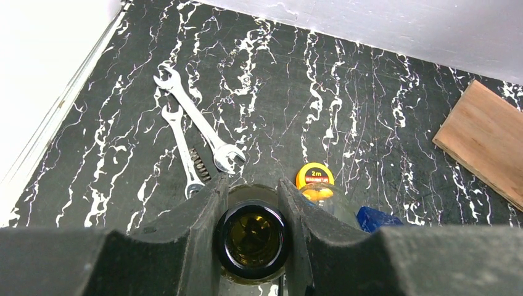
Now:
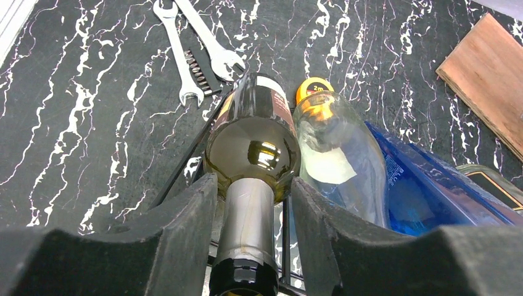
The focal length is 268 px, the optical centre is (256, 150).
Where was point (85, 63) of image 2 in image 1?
[101, 169]
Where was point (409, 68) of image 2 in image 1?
[405, 141]
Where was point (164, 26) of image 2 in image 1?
[171, 127]
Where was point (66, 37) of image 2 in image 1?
[86, 147]
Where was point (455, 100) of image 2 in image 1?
[457, 167]
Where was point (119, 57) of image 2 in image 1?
[131, 160]
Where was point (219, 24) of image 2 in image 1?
[220, 120]
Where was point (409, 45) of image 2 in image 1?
[402, 118]
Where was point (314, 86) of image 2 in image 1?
[312, 172]
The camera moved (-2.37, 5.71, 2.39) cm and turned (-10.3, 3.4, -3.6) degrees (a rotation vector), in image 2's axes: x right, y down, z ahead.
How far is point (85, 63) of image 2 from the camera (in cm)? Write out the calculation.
Match in image 1: (101, 169)
Lens distortion: small
Corrected for the turn = (101, 169) rotated by (10.3, -3.4, 3.6) degrees = (78, 110)
Disparity in y = 110 - 63 = 47 px
Pixels from centre = 110 - 150 = -40 px
Depth = (focal length × move down - pixels from centre × move ahead) / disparity = (268 × 5.71 - (-40) × 2.39) / 47 = (1530.28 - (-95.6)) / 47 = 1625.88 / 47 = 34.6 cm
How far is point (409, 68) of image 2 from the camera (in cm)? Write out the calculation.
Match in image 1: (405, 141)
Lens distortion: small
Corrected for the turn = (405, 141) rotated by (10.3, -3.4, 3.6) degrees = (389, 102)
Disparity in y = 102 - 68 = 34 px
Pixels from centre = 102 - 150 = -48 px
Depth = (focal length × move down - pixels from centre × move ahead) / disparity = (268 × 5.71 - (-48) × 2.39) / 34 = (1530.28 - (-114.72)) / 34 = 1645 / 34 = 48.4 cm
